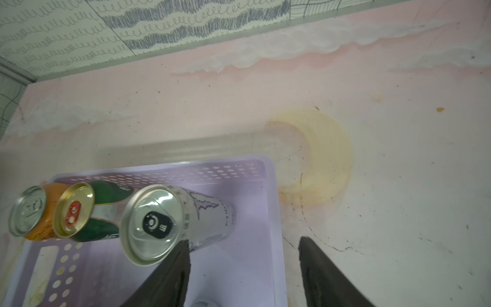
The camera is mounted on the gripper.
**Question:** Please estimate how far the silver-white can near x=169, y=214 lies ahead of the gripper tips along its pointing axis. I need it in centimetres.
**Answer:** ~3.4 centimetres.

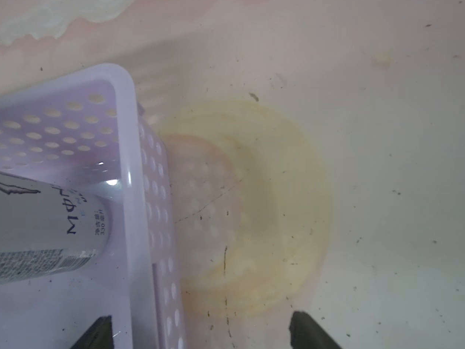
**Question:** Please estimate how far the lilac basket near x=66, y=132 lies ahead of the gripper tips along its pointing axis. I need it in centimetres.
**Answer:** ~10.5 centimetres.

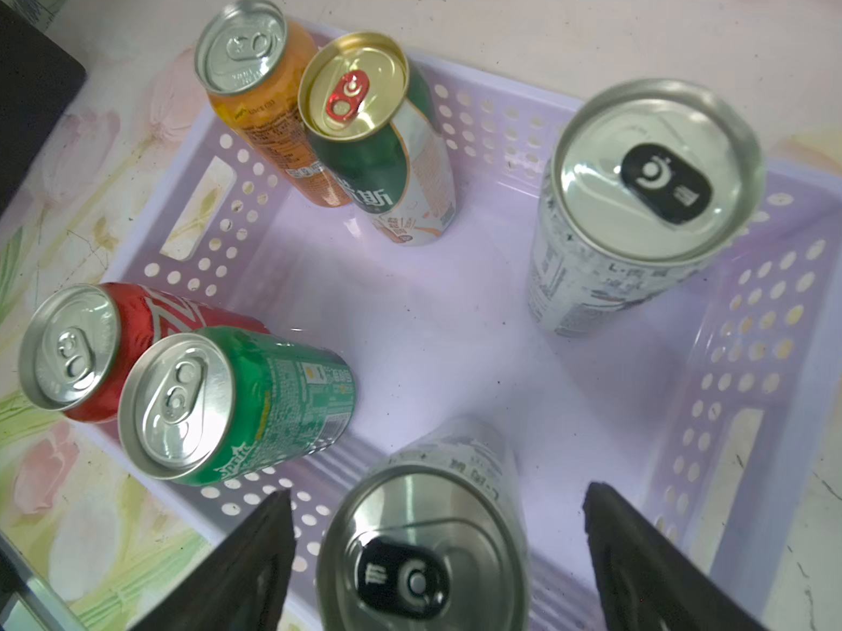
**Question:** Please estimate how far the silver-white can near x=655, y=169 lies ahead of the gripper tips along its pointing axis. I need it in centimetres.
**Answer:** ~4.5 centimetres.

